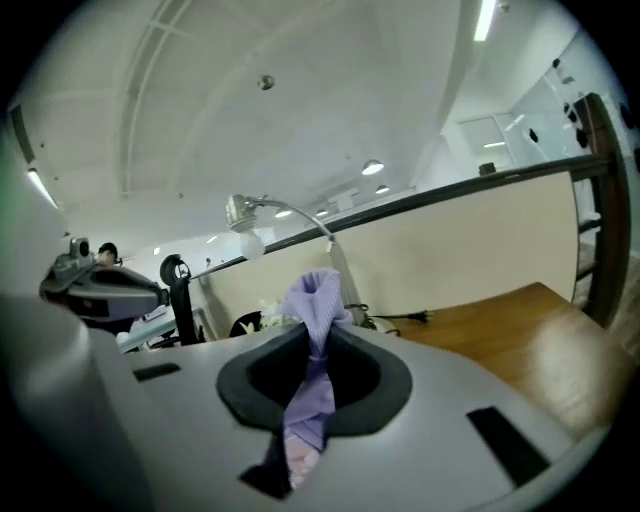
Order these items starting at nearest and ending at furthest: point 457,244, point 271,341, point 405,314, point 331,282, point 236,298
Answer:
point 271,341 < point 331,282 < point 457,244 < point 405,314 < point 236,298

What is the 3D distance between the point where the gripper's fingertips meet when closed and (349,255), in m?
0.29

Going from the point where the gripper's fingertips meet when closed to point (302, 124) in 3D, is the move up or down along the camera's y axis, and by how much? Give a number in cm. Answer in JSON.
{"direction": "up", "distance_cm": 258.6}

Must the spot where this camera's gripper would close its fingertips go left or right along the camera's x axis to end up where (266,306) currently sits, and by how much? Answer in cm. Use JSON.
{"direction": "left", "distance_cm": 13.5}

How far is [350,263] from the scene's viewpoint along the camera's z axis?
0.39 meters

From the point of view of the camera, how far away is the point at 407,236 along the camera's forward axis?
312 millimetres

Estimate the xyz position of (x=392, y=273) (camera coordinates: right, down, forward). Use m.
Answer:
(0.177, 0.057, 0.339)

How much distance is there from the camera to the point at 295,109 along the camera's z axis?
7.104 ft

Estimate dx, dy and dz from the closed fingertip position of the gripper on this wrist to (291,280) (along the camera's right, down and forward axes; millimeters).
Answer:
(-84, 49, 382)

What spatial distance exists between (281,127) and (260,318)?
11.224 ft

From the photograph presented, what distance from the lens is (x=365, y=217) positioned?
36.0 cm

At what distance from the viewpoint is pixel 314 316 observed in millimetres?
96

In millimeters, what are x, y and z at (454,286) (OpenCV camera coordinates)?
(311, 85, 273)

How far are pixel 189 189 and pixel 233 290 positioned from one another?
4019 mm

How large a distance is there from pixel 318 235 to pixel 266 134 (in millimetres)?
3343

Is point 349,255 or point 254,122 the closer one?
point 349,255

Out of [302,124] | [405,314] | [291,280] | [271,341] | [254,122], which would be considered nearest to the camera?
[271,341]

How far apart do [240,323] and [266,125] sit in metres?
3.36

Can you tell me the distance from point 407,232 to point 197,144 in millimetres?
3714

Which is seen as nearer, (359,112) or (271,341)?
(271,341)

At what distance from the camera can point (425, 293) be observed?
1.010ft

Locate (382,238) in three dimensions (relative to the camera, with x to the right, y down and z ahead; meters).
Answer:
(0.150, -0.026, 0.340)

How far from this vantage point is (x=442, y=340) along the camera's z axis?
0.21 m

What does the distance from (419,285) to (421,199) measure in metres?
0.20

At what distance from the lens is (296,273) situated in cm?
47.4

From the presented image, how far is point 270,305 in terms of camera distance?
371 mm

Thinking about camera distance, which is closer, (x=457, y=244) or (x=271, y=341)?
(x=271, y=341)
